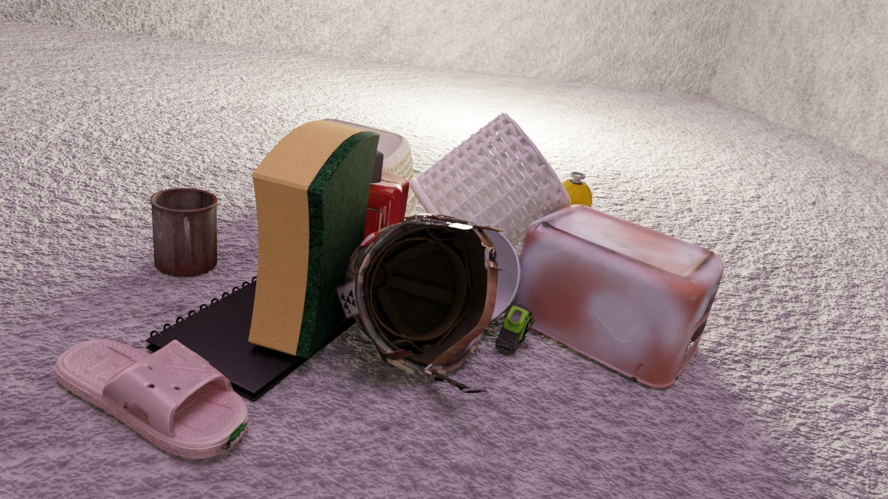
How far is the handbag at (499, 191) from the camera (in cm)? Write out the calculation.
Edge pixels: (446, 196), (553, 196)
Real span ≈ 20.9 cm
Span in pixels = 553 − 446 = 107 px
Focal length ≈ 640 px
Depth = focal length × real span / span in pixels = 640 × 20.9 / 107 = 125.0 cm
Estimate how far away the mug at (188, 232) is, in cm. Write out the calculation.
Edge pixels: (183, 188), (184, 276)
Real span ≈ 12.7 cm
Span in pixels = √((184 − 183)² + (276 − 188)²) = 88 px
Depth = focal length × real span / span in pixels = 640 × 12.7 / 88 = 92.4 cm
